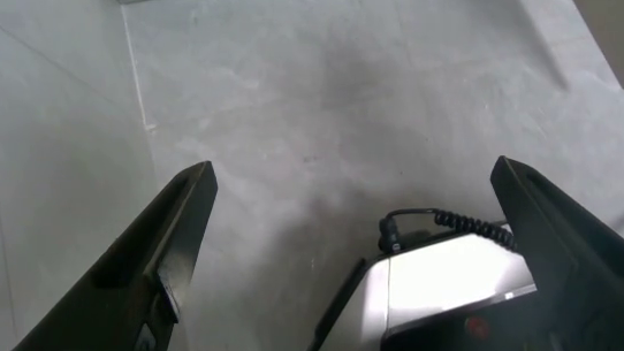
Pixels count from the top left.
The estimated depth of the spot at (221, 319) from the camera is 67.8 cm.
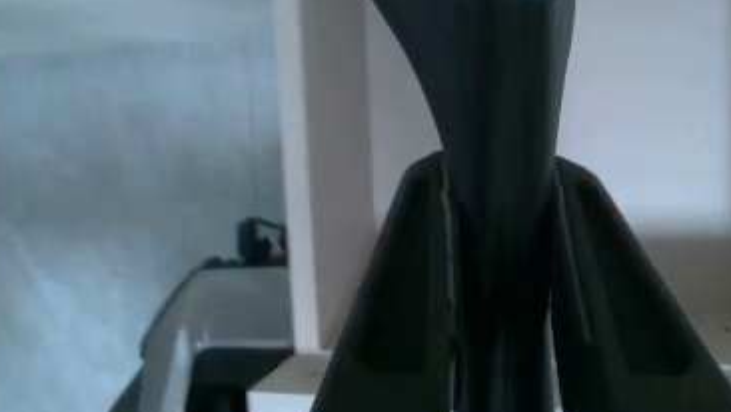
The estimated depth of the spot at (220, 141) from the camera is 97.2 cm.
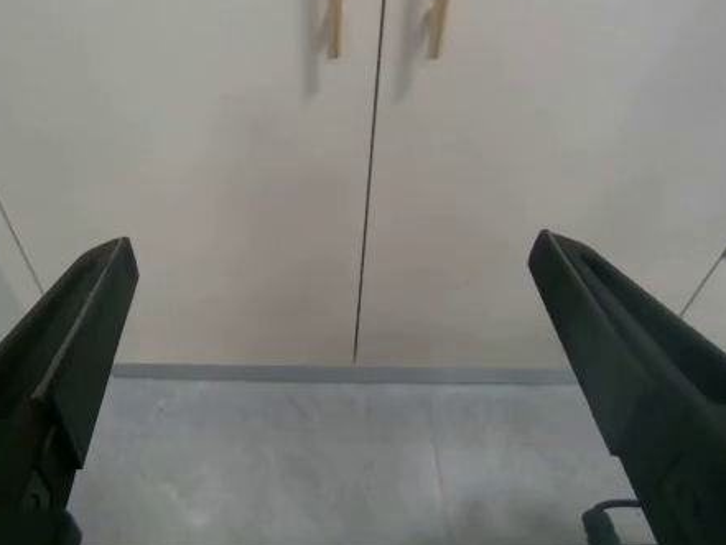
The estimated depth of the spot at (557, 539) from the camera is 67.1 cm.
